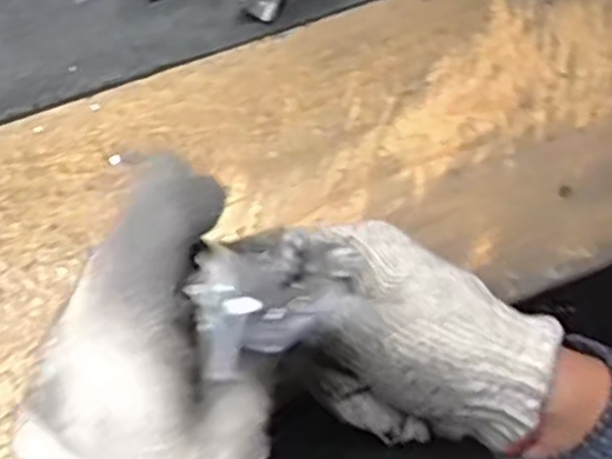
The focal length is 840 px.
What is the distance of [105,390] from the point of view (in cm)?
29.1

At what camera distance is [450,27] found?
0.527m

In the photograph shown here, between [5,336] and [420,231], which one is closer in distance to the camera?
[5,336]

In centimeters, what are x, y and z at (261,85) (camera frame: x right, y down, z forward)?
(-2.7, -8.8, 50.2)

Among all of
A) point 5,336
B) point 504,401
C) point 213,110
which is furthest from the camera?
point 213,110

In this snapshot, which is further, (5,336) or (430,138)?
(430,138)

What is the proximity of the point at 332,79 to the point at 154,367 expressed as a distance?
0.269 meters

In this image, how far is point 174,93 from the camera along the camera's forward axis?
1.599ft

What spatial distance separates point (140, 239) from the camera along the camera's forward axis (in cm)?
28.5

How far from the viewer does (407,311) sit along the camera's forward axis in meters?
0.378

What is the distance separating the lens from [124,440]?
291 millimetres

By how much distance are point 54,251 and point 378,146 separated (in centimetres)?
19.6

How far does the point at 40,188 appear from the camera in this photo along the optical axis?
0.464 meters

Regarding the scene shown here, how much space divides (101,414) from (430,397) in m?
0.149

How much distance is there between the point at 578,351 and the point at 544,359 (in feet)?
0.150

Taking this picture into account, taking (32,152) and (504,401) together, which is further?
(32,152)

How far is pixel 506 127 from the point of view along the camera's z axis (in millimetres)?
514

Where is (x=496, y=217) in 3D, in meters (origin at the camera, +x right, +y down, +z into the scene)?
(0.104, -0.010, 0.497)

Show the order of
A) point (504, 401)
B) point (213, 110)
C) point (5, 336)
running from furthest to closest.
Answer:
point (213, 110) > point (5, 336) > point (504, 401)

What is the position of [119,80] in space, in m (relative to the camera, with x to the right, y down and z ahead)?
(-0.111, -0.089, 0.483)

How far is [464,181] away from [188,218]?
0.235m

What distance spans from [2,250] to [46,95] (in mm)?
93

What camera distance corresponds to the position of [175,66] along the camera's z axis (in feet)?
1.603
